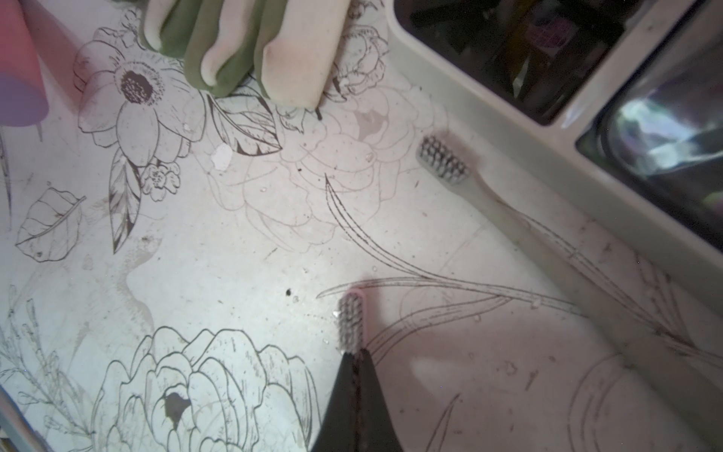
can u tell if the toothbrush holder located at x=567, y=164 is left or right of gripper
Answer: Right
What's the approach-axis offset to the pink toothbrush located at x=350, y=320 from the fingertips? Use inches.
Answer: 0.5 inches
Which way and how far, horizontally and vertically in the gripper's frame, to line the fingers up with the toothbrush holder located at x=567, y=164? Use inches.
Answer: Right 2.5 inches and up 2.7 inches
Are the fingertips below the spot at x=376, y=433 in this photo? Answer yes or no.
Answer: No
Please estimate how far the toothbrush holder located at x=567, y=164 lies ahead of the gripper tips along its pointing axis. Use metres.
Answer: 0.014 metres
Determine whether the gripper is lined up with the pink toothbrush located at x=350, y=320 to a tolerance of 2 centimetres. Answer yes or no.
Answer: Yes
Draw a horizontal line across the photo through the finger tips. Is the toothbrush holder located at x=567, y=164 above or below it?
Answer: Above
